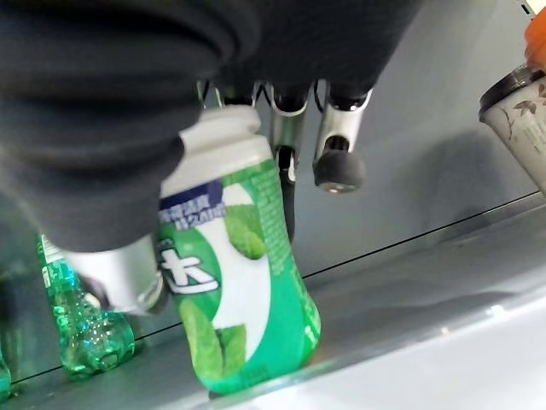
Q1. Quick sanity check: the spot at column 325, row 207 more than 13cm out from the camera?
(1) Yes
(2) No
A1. (1)

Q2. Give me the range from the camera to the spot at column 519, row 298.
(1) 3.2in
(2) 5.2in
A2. (1)

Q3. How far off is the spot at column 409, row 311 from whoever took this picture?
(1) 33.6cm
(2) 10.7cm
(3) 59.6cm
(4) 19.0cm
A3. (2)

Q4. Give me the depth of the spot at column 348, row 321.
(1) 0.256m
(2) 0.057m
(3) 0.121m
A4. (3)

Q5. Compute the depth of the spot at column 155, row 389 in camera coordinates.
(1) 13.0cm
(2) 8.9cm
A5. (1)

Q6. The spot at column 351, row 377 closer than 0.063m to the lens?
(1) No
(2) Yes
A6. (1)

